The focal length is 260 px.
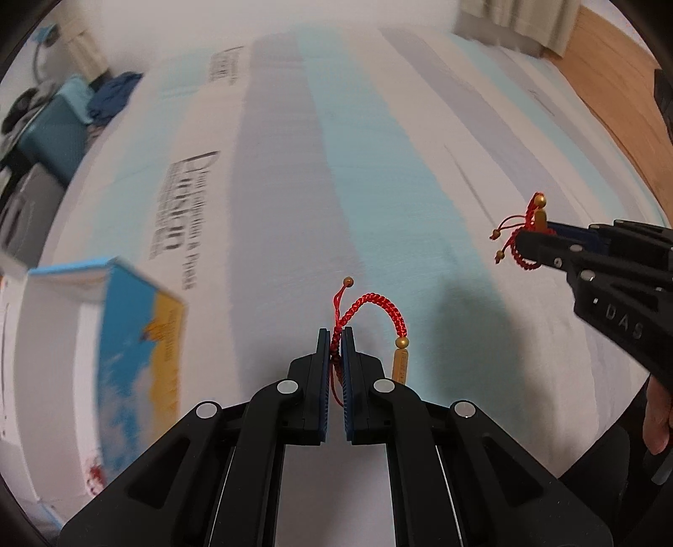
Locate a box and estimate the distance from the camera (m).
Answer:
[139,337], 0.167 m

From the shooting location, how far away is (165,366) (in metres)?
0.198

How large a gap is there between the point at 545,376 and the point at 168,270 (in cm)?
48.0

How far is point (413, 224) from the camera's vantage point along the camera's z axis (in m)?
0.296

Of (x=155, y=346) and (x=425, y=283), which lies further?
(x=425, y=283)

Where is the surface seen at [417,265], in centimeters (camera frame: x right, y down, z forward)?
(9.1, -1.2, 27.3)

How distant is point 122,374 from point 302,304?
18.3 centimetres

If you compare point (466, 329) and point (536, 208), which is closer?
point (536, 208)

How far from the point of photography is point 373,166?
0.342m

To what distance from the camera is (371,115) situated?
1.327ft

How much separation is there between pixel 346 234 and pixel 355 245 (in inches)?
0.68

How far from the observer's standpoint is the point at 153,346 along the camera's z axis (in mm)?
185

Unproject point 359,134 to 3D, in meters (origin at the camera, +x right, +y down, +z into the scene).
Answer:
(0.040, -0.233, 0.378)

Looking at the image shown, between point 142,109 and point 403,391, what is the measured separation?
35.27 inches

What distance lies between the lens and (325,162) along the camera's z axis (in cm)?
34.7

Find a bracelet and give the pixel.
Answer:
(374, 312)

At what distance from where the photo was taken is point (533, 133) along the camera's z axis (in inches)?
16.32

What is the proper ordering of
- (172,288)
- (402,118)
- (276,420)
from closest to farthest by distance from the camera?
(276,420) < (172,288) < (402,118)

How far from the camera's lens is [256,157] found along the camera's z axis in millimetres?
358
